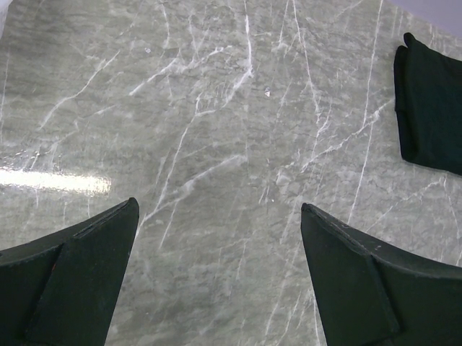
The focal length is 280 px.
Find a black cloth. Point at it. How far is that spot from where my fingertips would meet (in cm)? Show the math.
Where the fingertips would meet: pixel (218, 208), depth ≈ 14.9 cm
Black cloth: pixel (427, 76), depth ≈ 55.7 cm
Ahead = object depth − fingertip depth = 55.7 − 14.9 = 40.8 cm
Right of the fingertips ≈ 40.0 cm
Down from the fingertips ≈ -21.5 cm
Straight-line distance = √(ahead² + right² + down²) = √(40.8² + 40.0² + (-21.5)²) = 61.0 cm
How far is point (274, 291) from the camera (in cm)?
37.3
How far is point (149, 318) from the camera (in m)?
0.31
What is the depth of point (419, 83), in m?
0.54
